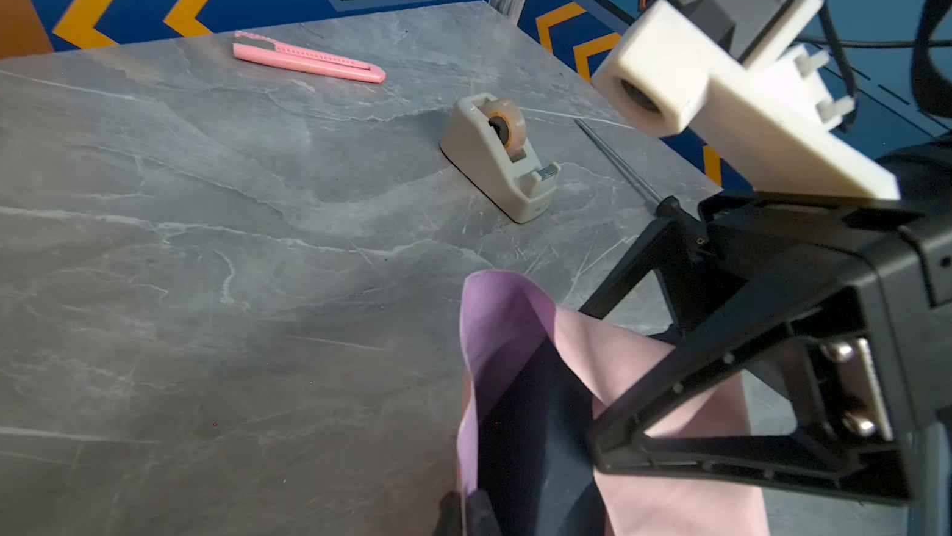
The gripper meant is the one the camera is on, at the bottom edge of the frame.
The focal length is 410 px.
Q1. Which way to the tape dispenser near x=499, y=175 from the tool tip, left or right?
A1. right

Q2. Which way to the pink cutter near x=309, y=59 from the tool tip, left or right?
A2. left

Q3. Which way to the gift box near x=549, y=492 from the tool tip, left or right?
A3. right

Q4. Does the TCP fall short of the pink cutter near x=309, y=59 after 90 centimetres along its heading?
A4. no

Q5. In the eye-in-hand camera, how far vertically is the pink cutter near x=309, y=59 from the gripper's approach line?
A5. up: 8.8 centimetres

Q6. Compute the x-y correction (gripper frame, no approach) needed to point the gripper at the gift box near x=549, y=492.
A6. right: 2.7 centimetres, down: 2.7 centimetres

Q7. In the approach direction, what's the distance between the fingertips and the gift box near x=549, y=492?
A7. 2.7 centimetres

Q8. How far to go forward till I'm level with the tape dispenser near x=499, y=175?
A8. 30.7 centimetres

